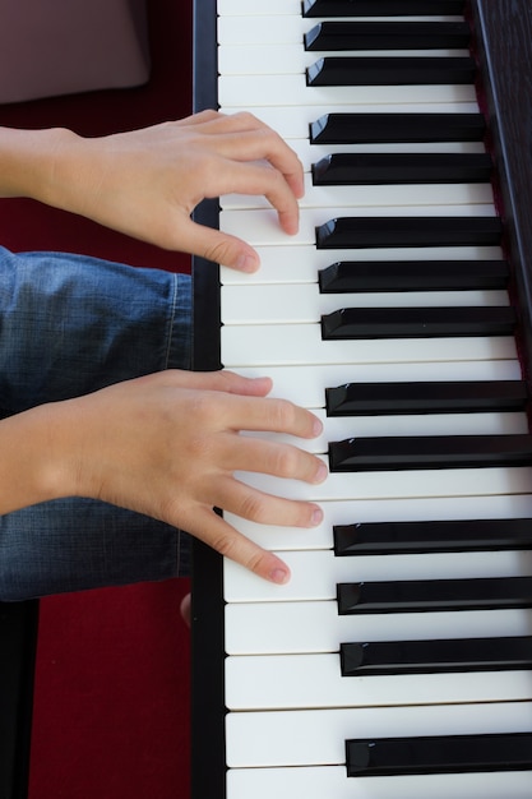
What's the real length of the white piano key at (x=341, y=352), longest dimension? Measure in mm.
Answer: 143 mm.
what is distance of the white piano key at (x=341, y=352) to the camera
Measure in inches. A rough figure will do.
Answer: 25 in.
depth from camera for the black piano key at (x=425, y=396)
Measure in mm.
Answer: 614 mm.
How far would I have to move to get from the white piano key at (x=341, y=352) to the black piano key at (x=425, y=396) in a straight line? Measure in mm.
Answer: 48 mm.
